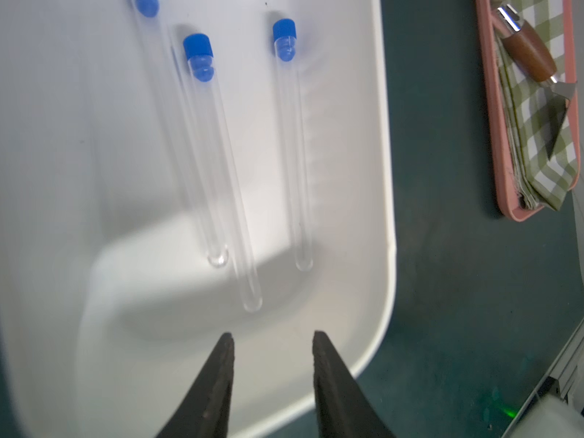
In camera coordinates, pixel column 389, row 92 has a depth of 0.224 meters.
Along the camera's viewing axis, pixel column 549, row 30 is 0.337 meters out.
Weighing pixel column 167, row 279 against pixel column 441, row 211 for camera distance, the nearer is pixel column 167, row 279.
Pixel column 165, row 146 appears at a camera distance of 0.137 meters.
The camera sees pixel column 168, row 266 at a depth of 0.142 meters.
